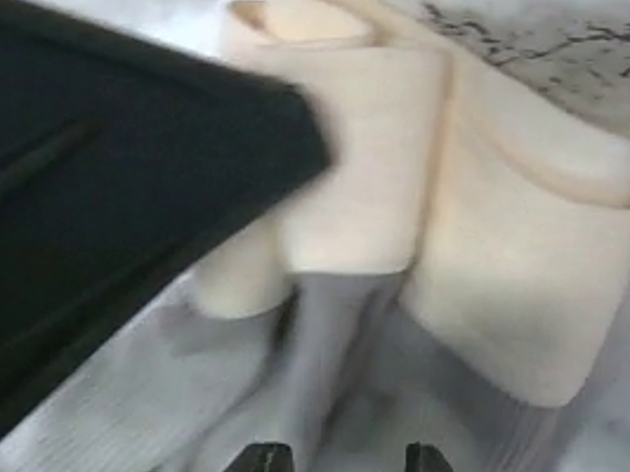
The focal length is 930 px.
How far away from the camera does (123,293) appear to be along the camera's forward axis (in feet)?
0.411

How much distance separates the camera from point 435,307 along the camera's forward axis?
15.6 cm

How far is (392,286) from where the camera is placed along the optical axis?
6.29 inches

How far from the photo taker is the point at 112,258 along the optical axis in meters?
0.125

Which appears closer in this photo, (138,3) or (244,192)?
(244,192)

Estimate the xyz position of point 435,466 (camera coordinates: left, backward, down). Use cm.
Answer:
(-1.7, -12.7, 3.2)

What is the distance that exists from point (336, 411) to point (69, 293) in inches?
2.80

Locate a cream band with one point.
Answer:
(532, 260)

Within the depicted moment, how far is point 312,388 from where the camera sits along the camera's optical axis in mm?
166

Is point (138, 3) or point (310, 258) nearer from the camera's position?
point (310, 258)

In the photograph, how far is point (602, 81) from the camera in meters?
0.148

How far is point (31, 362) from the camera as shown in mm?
117

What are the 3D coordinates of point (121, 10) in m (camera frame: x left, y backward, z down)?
(0.043, -0.219, -0.050)

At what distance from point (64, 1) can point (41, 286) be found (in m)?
0.130

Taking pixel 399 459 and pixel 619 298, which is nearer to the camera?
pixel 619 298

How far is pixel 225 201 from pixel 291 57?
0.027 metres

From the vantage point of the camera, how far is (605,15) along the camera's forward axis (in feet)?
0.480

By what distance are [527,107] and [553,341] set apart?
3.6 cm
